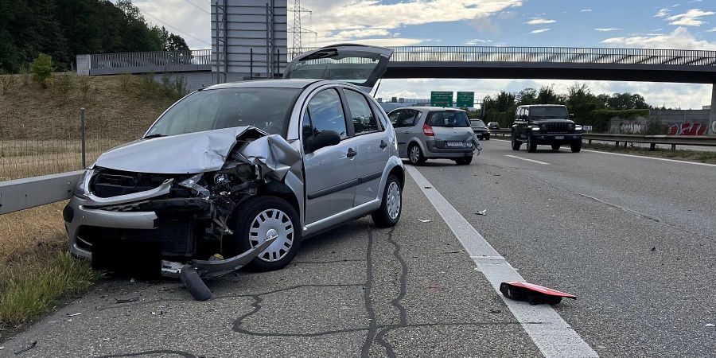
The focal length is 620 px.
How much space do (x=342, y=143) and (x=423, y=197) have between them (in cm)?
454

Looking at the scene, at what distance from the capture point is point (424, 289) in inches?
185

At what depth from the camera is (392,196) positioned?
7.52 meters

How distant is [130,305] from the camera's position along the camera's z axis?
14.1 feet

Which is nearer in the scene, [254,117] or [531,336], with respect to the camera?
[531,336]

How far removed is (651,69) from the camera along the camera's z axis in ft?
154

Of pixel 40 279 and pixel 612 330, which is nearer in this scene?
pixel 612 330

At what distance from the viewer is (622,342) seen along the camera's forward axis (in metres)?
3.56

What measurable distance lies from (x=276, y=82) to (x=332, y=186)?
1321 millimetres

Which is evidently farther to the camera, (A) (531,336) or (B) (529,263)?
(B) (529,263)

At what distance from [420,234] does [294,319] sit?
325cm

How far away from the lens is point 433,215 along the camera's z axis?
27.7 ft

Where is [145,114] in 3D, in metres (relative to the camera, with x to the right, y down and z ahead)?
(-13.34, -4.07, 39.16)

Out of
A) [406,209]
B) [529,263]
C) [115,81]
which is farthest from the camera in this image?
[115,81]

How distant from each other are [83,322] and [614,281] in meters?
3.91

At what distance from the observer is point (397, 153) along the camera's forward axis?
7785 millimetres

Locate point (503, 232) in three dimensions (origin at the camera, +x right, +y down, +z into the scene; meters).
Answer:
(1.68, 0.62, 7.22)

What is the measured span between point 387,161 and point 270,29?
19880mm

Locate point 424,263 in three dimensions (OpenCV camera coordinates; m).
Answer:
(0.59, 0.75, 5.55)

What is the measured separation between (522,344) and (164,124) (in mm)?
4111

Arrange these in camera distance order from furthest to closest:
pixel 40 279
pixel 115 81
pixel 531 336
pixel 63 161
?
pixel 115 81 → pixel 63 161 → pixel 40 279 → pixel 531 336

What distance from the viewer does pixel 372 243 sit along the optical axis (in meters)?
6.54

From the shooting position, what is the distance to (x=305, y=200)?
5566 mm
